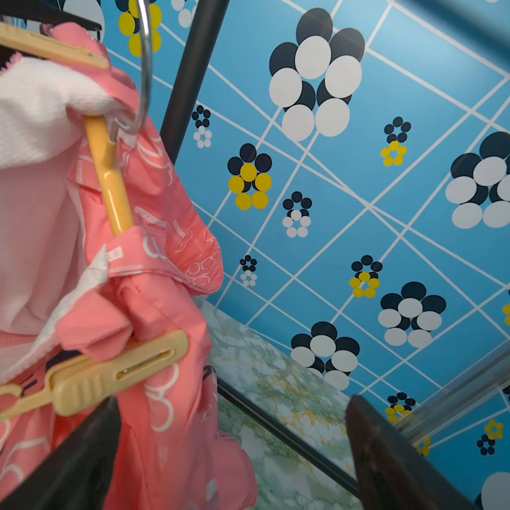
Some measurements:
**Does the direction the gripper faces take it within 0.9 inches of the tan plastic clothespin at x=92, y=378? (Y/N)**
N

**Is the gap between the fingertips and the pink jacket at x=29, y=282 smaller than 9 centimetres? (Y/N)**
N

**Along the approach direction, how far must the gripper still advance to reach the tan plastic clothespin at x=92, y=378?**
About 1.6 centimetres along the axis.

